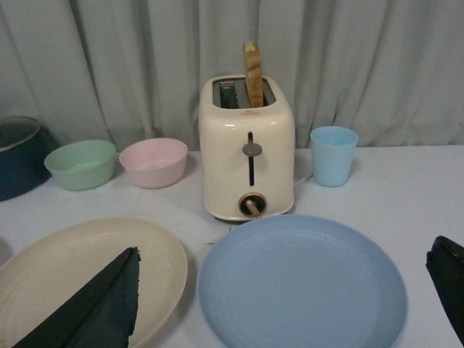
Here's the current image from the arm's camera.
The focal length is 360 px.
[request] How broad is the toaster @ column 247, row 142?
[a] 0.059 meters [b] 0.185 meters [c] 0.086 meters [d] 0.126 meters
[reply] d
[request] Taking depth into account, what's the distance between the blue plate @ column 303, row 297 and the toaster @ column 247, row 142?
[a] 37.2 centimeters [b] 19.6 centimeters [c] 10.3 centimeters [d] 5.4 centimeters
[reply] b
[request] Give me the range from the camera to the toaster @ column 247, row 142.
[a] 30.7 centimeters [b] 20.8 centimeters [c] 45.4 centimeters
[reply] c
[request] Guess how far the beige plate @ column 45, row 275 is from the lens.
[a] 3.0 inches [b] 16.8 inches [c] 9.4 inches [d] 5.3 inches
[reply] b
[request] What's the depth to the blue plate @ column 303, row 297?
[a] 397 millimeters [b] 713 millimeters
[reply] a
